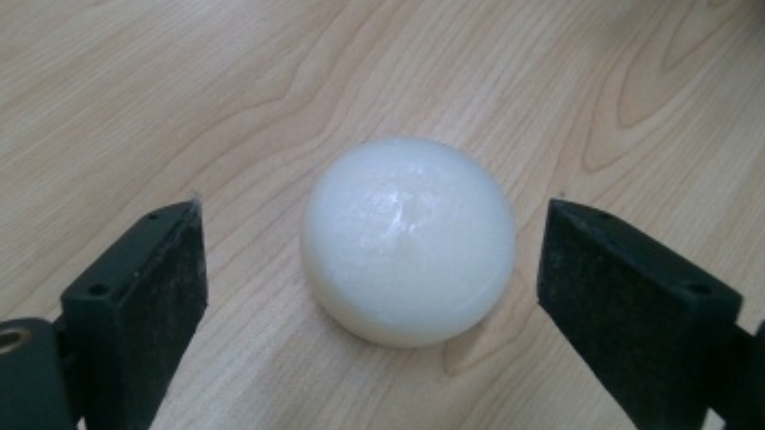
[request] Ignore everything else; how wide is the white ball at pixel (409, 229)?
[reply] 2.5in
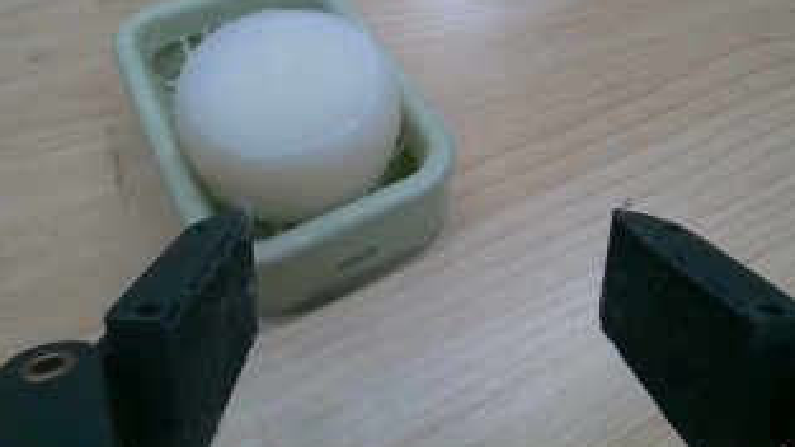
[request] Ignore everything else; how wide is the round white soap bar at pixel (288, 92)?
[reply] 2.5in
